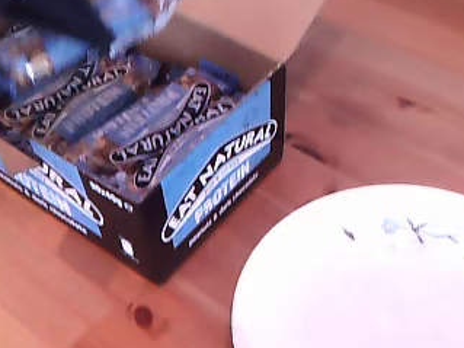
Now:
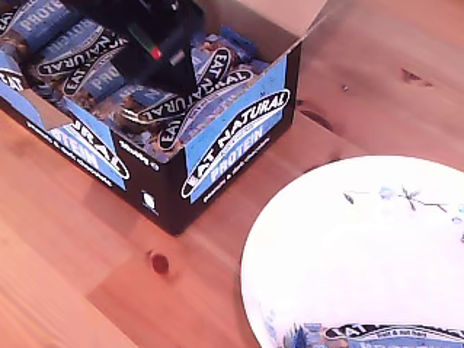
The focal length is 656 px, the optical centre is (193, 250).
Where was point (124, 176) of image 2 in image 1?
[98, 222]
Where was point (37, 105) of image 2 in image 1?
[0, 150]
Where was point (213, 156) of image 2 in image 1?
[195, 194]
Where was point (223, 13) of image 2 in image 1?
[200, 45]
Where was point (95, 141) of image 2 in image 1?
[64, 185]
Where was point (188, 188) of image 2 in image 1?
[169, 231]
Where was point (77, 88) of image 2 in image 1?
[48, 131]
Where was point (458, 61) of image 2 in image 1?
[456, 85]
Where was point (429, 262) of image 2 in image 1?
[444, 301]
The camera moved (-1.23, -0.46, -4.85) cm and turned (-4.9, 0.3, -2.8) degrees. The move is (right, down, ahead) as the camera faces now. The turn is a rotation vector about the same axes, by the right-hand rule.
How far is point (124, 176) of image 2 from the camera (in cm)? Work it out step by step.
Same point in image 1: (98, 222)
Lens distortion: small
Without the rotation = (98, 222) rotated by (4.9, -0.3, 2.8) degrees = (97, 161)
Disparity in x = 97 - 124 = -27 px
Pixels from centre = 97 - 193 = -96 px
Depth = (focal length × move right - pixels from centre × move ahead) / disparity = (656 × (-1.23) - (-96) × (-4.85)) / (-27) = (-806.88 - 465.6) / (-27) = -1272.48 / (-27) = 47.1 cm
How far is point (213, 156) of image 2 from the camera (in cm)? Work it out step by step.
Same point in image 1: (195, 194)
Lens distortion: small
Without the rotation = (195, 194) rotated by (4.9, -0.3, 2.8) degrees = (196, 137)
Disparity in y = 137 - 156 = -19 px
Pixels from centre = 137 - 250 = -113 px
Depth = (focal length × move down - pixels from centre × move ahead) / disparity = (656 × (-0.46) - (-113) × (-4.85)) / (-19) = (-301.76 - 548.05) / (-19) = -849.81 / (-19) = 44.7 cm
